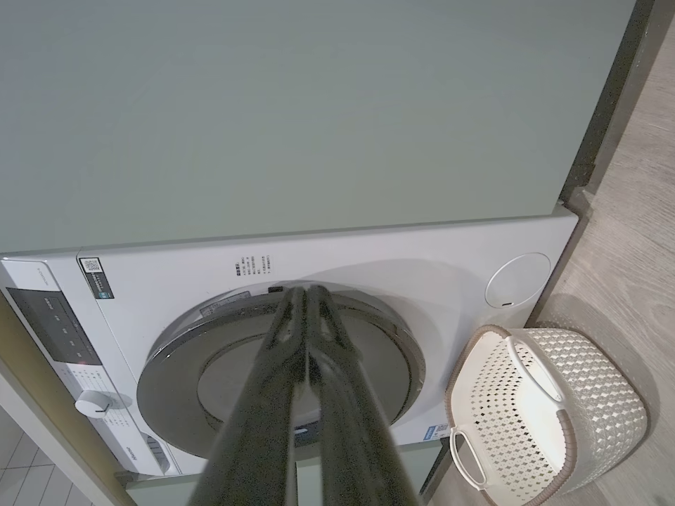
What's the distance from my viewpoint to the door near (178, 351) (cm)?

45.7 centimeters, roughly.

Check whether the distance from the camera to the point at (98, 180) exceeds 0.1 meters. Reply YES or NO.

YES.

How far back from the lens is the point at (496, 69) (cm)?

It's roughly 37.9 centimeters from the lens.

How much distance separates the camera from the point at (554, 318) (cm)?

It's about 61.6 centimeters away.

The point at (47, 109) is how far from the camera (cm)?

29.2 centimeters, roughly.

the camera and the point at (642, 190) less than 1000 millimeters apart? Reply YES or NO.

YES.

